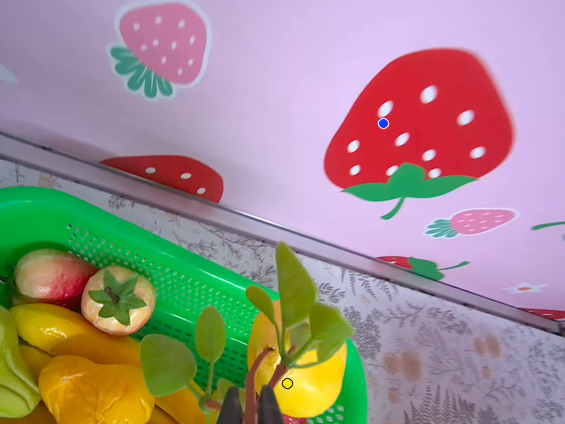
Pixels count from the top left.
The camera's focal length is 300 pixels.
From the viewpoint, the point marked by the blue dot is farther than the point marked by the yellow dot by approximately 0.150 m.
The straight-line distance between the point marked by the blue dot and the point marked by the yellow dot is 0.229 m.
